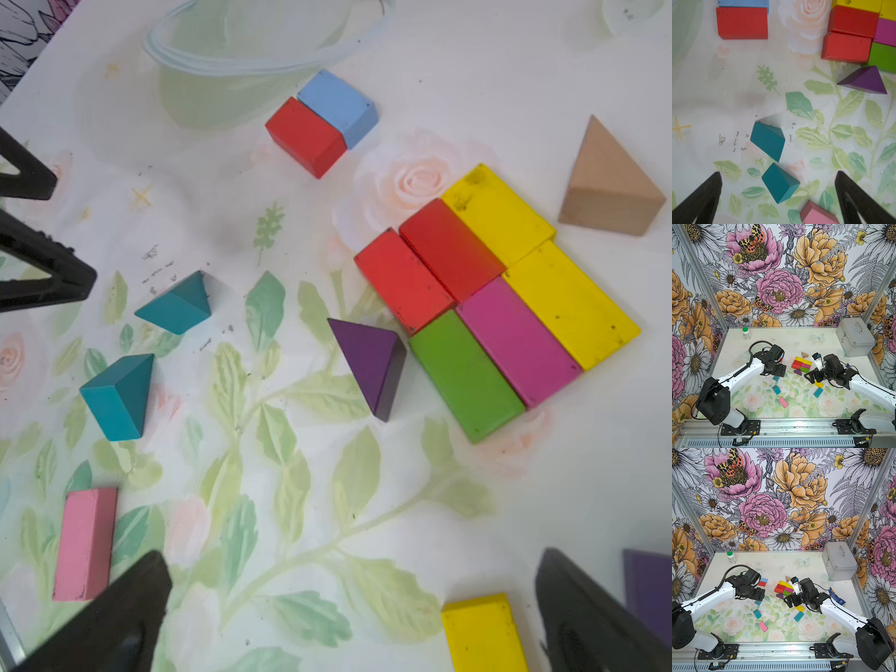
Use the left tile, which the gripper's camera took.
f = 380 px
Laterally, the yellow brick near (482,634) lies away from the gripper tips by 5.6cm to the right.
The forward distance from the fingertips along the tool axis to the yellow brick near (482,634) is 3.1cm.
